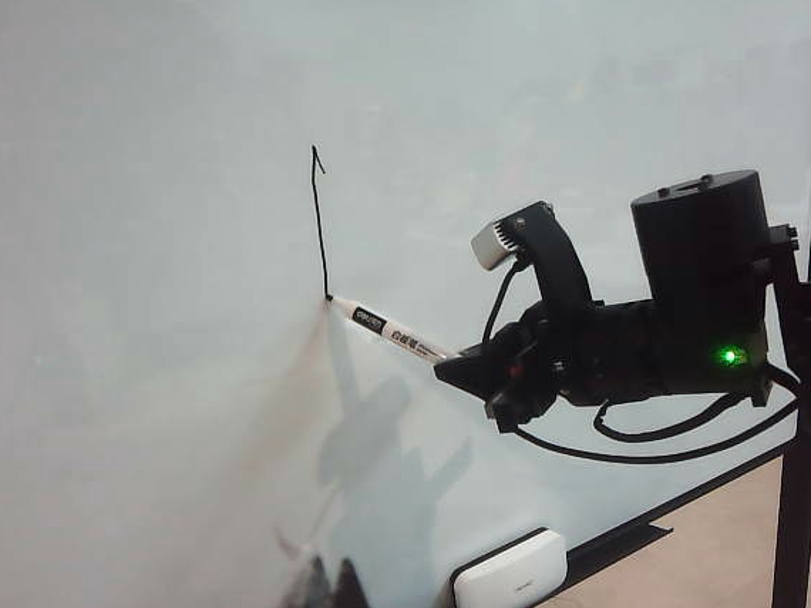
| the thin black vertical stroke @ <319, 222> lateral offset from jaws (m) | left 0.05 |
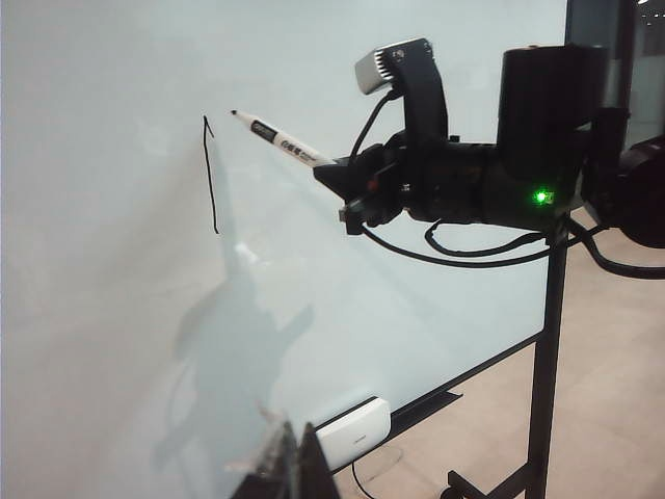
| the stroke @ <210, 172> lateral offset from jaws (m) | left 0.13 |
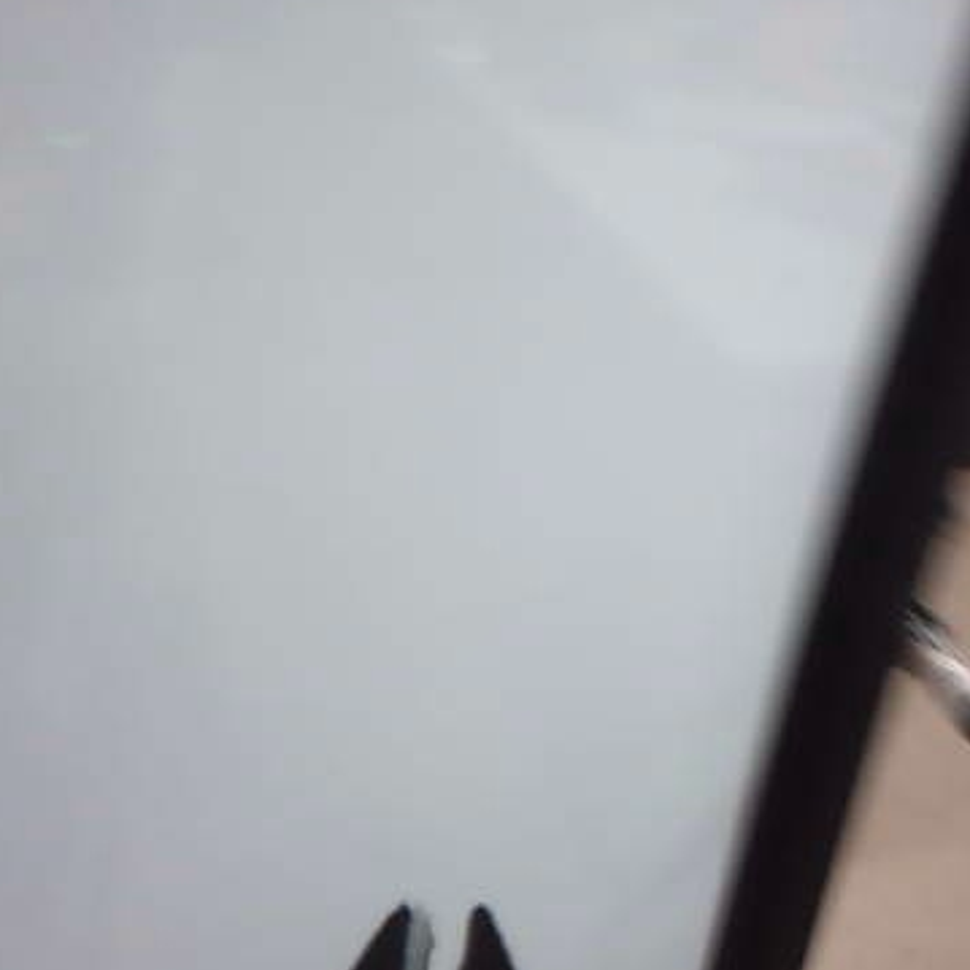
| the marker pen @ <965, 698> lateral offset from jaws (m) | right 0.14 |
